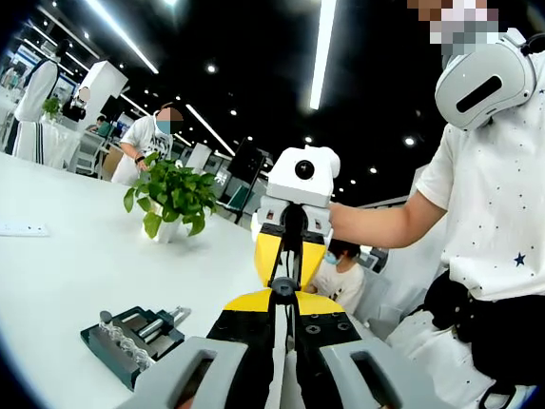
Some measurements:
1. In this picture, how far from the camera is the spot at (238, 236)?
The depth is 1.391 m.
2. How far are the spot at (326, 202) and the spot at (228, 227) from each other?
That's roughly 1.377 m.
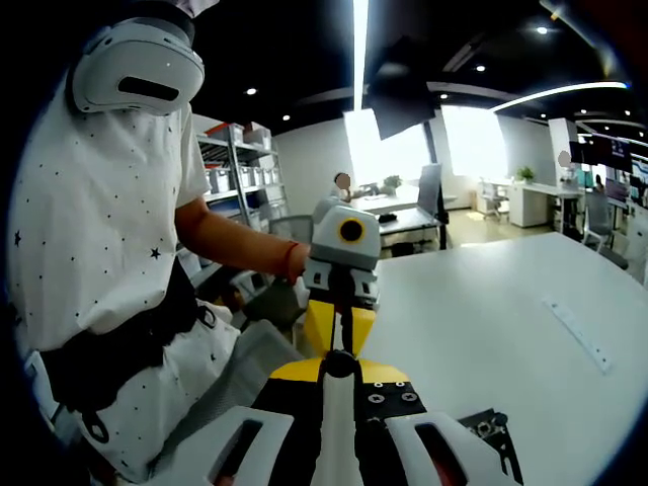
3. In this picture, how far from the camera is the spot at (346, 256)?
The depth is 0.239 m.
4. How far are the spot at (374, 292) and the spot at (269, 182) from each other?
That's roughly 2.879 m.
